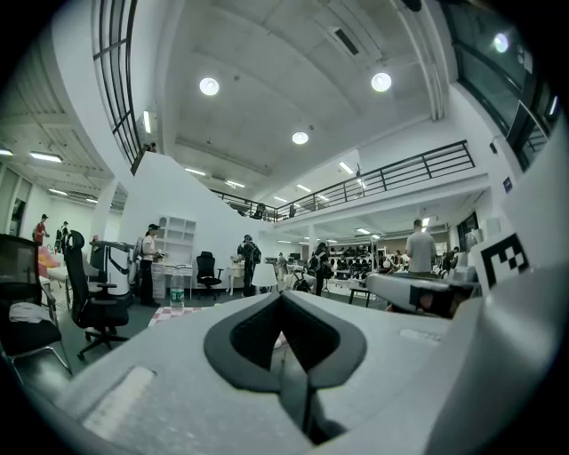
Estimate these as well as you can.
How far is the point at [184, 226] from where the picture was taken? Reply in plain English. The point at [184, 226] is at a depth of 303 centimeters.
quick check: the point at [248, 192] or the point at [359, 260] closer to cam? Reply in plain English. Of the point at [359, 260] and the point at [248, 192], the one nearer the lens is the point at [359, 260].
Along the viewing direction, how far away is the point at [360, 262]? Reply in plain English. Measured from the camera, the point at [360, 262] is 399 centimeters away.
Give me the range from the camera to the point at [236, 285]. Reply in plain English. In this image, the depth of the point at [236, 285] is roughly 372 centimeters.
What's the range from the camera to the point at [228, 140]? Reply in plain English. In camera coordinates, the point at [228, 140] has a depth of 535 centimeters.
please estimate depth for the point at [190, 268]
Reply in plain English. Seen from the camera, the point at [190, 268] lies at a depth of 264 centimeters.
